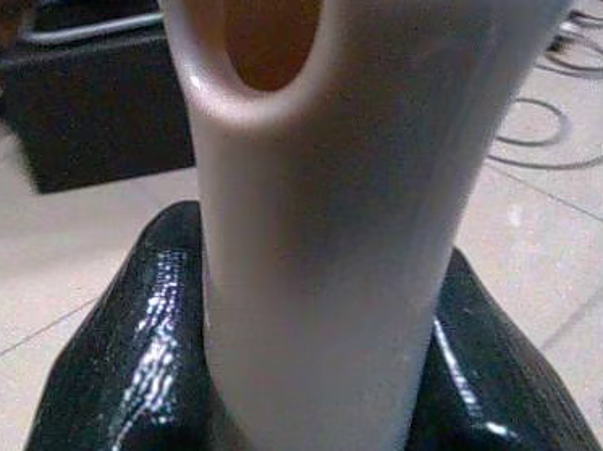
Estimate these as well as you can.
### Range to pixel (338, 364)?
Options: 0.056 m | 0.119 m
0.056 m

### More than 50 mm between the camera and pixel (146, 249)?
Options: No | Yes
Yes

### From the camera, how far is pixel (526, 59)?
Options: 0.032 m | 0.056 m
0.056 m

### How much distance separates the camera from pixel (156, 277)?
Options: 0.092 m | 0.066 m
0.066 m

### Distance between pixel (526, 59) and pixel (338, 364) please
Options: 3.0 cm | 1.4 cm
3.0 cm

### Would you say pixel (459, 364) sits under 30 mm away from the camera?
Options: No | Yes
No

